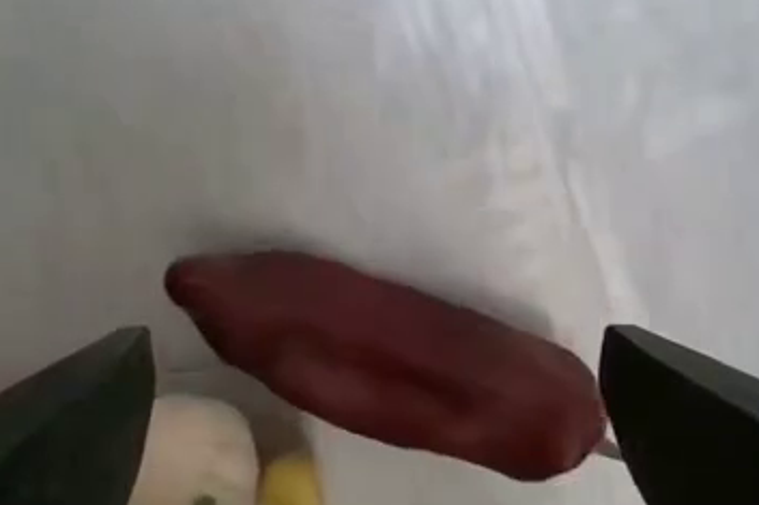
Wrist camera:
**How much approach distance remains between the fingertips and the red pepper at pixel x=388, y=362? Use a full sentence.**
The along-axis distance from the fingertips to the red pepper at pixel x=388, y=362 works out to 2.4 inches.

